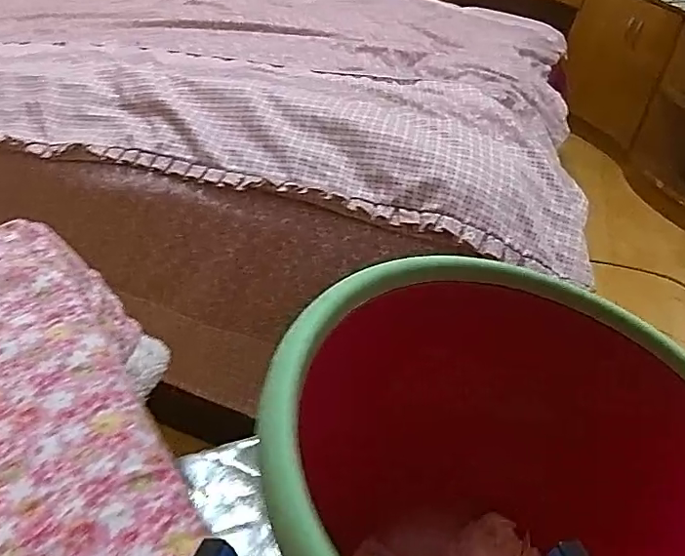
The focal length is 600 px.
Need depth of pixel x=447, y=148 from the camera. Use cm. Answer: Pixel x=447, y=148 appears at a camera distance of 65.2cm.
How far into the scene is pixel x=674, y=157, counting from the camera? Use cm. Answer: The camera is separated from pixel x=674, y=157 by 215.4cm.
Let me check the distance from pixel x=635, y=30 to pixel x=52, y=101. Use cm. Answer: The 3D distance between pixel x=635, y=30 and pixel x=52, y=101 comes to 239.7cm.
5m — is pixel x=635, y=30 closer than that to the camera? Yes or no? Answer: Yes
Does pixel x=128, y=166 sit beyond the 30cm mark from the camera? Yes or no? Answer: Yes
